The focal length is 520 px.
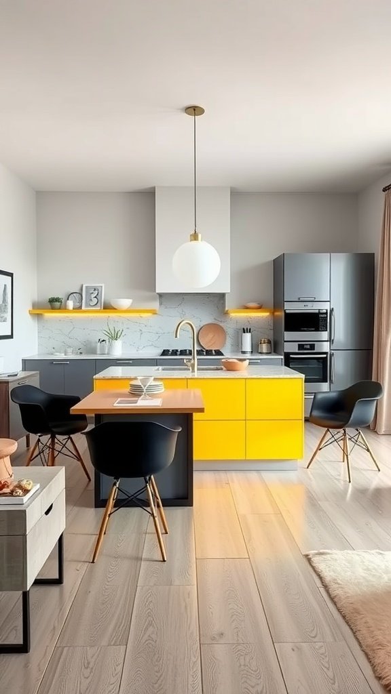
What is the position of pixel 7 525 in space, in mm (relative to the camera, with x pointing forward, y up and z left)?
(1849, -634, 665)

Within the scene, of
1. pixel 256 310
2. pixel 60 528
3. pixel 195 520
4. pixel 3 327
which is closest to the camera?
pixel 60 528

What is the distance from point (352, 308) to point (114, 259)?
2.98 meters

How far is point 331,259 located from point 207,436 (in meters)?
2.97

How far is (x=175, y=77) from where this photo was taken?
3473 mm

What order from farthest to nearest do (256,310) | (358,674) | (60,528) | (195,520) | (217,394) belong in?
(256,310) > (217,394) > (195,520) > (60,528) > (358,674)

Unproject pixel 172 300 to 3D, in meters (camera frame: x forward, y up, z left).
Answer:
(6.70, 0.60, 0.29)

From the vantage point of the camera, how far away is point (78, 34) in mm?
2969

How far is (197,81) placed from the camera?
353cm

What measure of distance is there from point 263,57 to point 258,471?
3.00m

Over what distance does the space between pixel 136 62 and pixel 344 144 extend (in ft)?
7.62

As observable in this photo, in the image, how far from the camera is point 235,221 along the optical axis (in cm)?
668

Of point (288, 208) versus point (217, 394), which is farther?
point (288, 208)

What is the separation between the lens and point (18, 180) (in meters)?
5.91

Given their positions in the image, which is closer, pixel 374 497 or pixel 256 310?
pixel 374 497

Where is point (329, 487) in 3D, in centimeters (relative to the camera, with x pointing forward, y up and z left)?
(386, -104, -99)

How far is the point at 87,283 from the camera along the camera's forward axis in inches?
260

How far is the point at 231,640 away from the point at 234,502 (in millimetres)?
1537

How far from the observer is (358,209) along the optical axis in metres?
6.69

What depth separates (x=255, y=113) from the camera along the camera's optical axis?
4094 millimetres

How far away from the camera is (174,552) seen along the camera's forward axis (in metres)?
2.78

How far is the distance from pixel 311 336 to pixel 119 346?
231 centimetres

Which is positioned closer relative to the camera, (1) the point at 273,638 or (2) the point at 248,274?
(1) the point at 273,638
